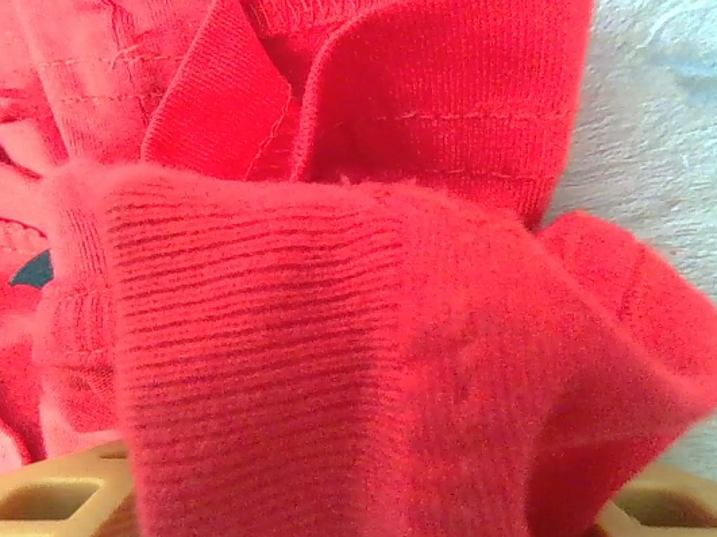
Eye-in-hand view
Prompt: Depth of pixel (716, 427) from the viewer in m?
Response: 0.074 m

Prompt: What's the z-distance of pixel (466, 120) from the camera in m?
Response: 0.066 m

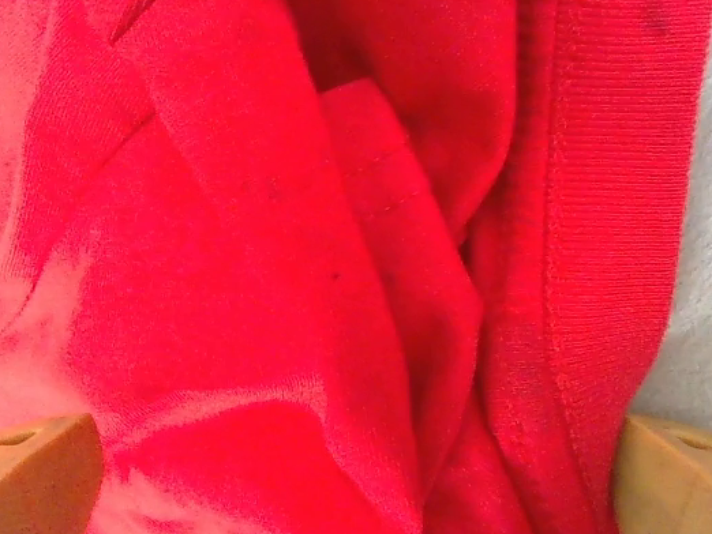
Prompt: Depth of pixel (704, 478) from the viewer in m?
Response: 0.071 m

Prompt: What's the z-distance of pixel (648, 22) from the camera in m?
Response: 0.071 m

